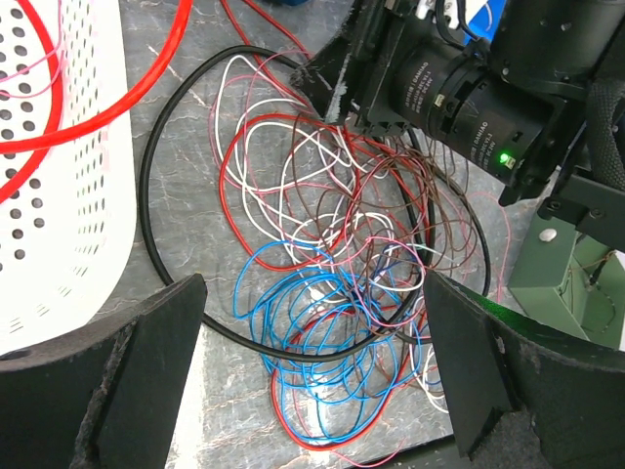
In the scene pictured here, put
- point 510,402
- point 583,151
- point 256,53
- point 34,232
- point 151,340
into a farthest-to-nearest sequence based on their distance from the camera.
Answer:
point 256,53 > point 34,232 > point 583,151 > point 151,340 > point 510,402

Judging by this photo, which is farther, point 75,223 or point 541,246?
point 541,246

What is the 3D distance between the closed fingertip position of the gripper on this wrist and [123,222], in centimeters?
9.6

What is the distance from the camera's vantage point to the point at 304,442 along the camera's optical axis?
1.000 ft

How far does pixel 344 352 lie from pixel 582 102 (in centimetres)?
23.2

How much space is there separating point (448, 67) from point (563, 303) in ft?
1.23

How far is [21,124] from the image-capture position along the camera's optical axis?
226mm

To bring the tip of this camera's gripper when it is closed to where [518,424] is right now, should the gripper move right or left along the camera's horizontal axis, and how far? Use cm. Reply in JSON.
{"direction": "right", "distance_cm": 4.4}

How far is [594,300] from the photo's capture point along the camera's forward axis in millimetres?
625

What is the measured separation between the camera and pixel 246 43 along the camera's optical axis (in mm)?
329

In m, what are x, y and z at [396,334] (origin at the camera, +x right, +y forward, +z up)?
(0.075, 0.364, -0.094)

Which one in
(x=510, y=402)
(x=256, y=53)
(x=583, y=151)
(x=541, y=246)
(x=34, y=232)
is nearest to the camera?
(x=510, y=402)

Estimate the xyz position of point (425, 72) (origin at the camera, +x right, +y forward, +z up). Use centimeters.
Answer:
(6.8, 24.2, 10.4)

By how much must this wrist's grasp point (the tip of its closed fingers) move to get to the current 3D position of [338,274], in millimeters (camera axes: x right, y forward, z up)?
(19, 179, -14)

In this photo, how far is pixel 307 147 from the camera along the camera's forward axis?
1.149ft

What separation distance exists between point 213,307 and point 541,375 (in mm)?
244

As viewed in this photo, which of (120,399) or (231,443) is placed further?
(231,443)

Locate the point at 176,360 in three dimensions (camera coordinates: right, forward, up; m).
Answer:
(-0.045, 0.120, -0.039)

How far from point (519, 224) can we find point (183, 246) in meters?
0.48

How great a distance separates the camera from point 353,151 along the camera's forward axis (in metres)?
0.37

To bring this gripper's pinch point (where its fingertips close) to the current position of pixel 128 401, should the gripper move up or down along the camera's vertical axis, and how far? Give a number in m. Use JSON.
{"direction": "down", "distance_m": 0.021}

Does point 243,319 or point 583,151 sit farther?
point 243,319

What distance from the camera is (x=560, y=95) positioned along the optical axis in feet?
0.61

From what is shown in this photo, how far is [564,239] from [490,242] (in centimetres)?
9.8

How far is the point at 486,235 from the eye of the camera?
49.8cm

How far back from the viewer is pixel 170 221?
0.896 ft

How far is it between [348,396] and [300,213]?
0.17 m
